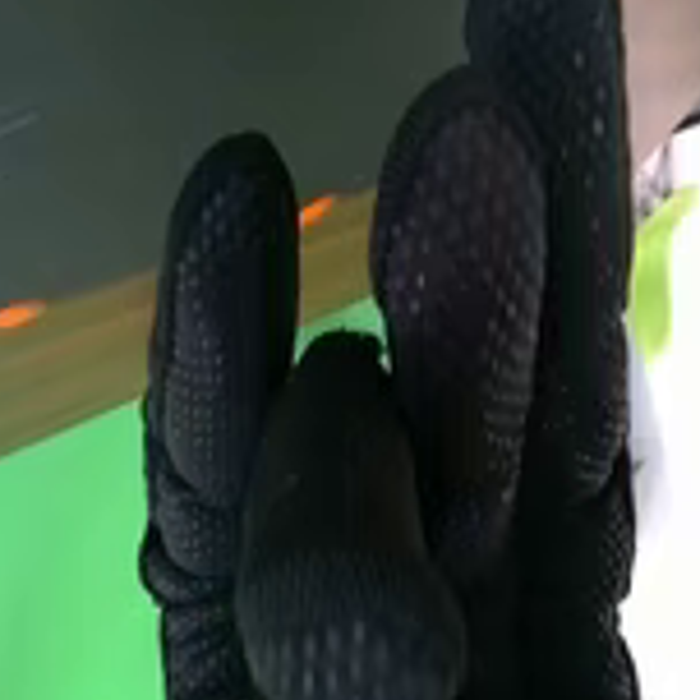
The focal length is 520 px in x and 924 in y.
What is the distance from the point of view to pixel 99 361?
33.0 centimetres

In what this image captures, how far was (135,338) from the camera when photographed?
1.085 ft

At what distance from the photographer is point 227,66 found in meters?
0.217

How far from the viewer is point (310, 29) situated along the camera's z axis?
220mm

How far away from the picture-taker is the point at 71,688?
3.369ft

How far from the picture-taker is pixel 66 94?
0.198 meters

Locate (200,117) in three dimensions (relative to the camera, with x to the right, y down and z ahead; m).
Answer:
(-0.061, -0.054, 0.230)

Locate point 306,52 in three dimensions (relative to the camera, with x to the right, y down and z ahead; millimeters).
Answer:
(-17, -70, 227)

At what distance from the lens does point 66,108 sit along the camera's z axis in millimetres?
201

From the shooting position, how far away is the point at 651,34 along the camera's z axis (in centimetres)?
32.4

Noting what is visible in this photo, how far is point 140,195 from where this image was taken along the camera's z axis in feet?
0.810

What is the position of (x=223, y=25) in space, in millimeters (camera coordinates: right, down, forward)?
(-46, -68, 204)
